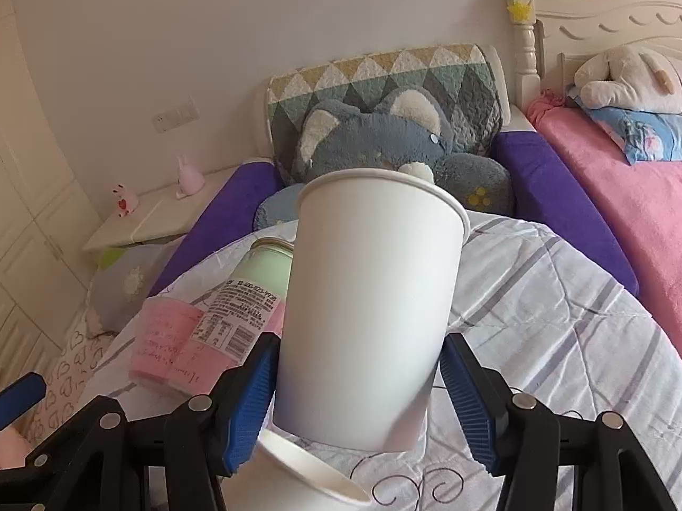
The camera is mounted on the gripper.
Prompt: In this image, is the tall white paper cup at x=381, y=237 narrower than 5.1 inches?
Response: Yes

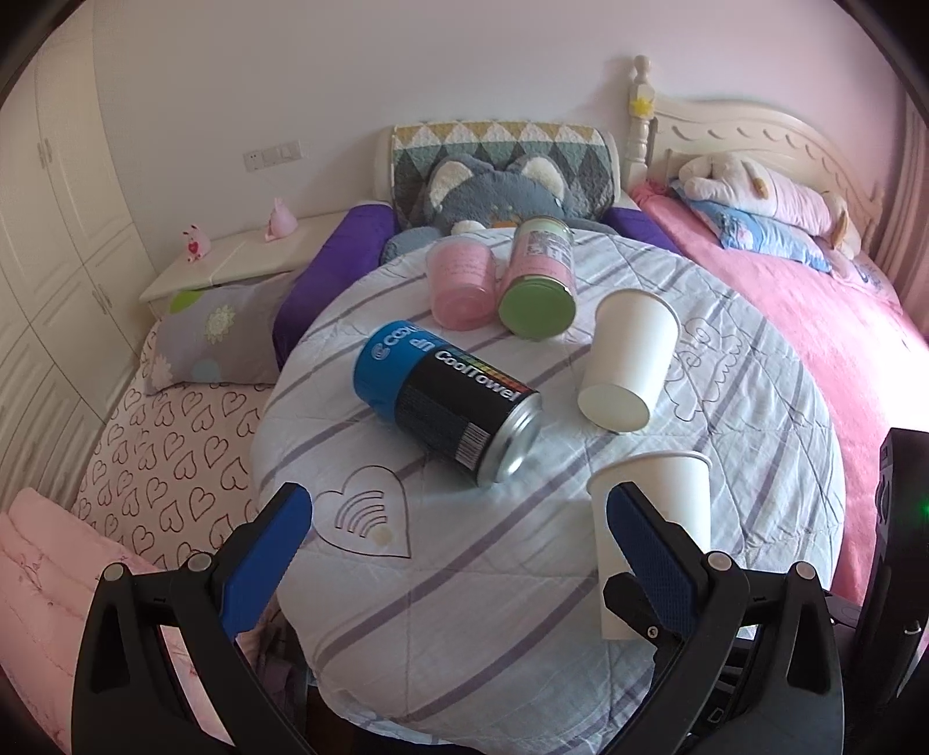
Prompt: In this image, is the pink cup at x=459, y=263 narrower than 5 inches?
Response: Yes

